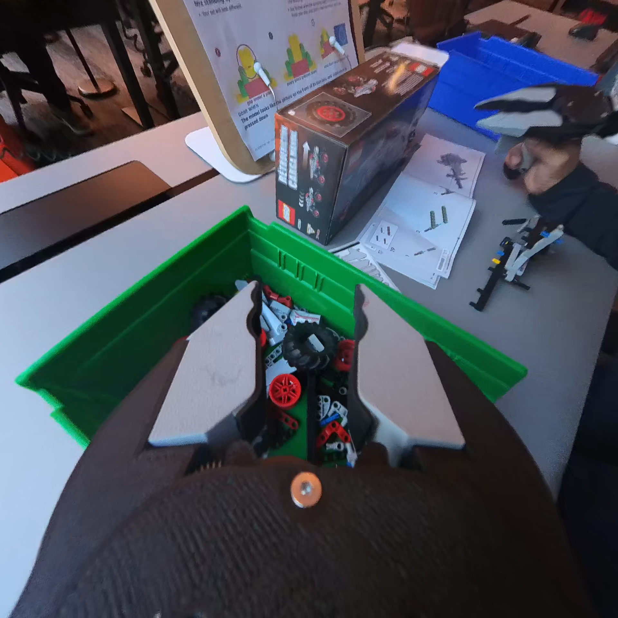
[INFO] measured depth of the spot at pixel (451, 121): 23.2 in.
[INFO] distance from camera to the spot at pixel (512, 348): 12.6 in.
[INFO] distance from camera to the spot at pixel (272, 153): 13.7 in.
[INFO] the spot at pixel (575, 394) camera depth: 11.7 in.
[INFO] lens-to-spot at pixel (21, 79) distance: 57.4 in.
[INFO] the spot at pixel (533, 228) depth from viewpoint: 13.5 in.
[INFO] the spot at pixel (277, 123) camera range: 10.8 in.
